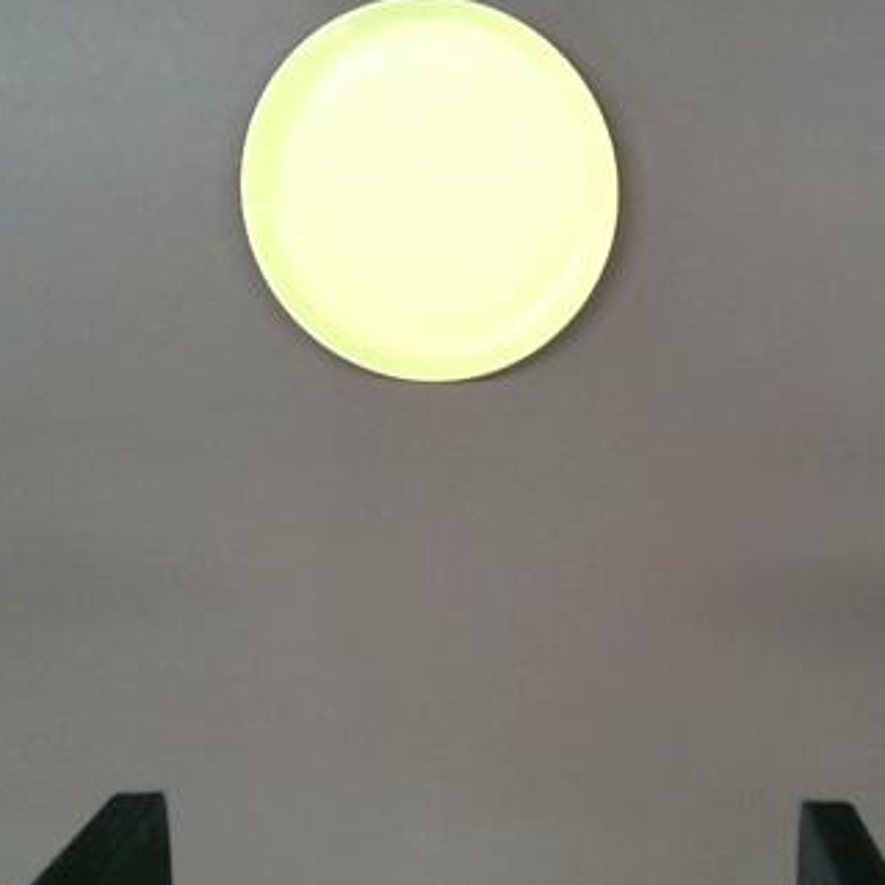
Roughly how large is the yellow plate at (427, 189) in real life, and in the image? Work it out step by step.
True span ≈ 18.7 cm
Edge pixels: (293, 51), (567, 325)
Apparent span = √((567 - 293)² + (325 - 51)²) = 387 px
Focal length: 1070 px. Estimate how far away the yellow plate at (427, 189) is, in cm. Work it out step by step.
Distance = focal length × true span / apparent span = 1070 × 18.7 / 387 = 51.7 cm
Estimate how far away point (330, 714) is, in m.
0.608
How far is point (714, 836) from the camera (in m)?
0.622
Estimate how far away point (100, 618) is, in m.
0.597
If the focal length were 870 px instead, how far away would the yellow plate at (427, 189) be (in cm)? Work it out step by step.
Distance = focal length × true span / apparent span = 870 × 18.7 / 387 = 42.0 cm
